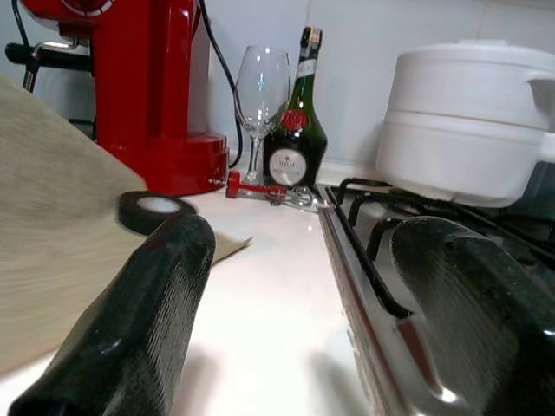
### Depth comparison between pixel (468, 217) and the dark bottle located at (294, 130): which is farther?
The dark bottle located at (294, 130).

